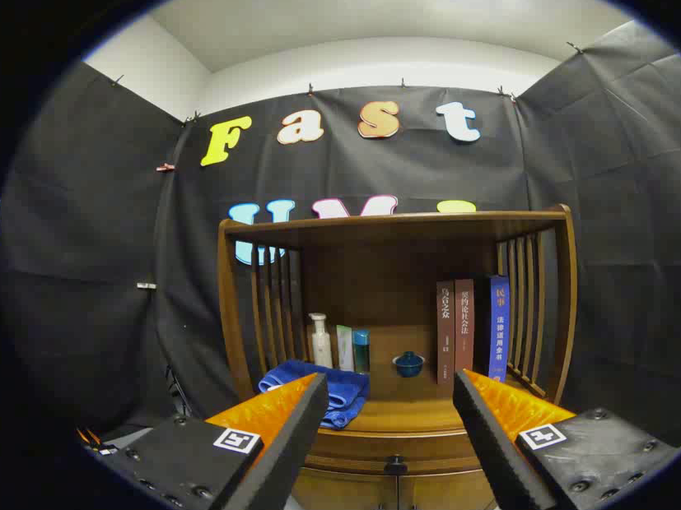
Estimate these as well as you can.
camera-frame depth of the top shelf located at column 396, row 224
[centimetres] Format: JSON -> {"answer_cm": 38.3}
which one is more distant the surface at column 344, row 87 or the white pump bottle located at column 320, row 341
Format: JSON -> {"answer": "surface at column 344, row 87"}
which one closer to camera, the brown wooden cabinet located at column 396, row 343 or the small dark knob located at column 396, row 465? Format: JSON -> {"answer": "small dark knob"}
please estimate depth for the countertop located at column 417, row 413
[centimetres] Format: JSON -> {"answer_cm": 38.7}
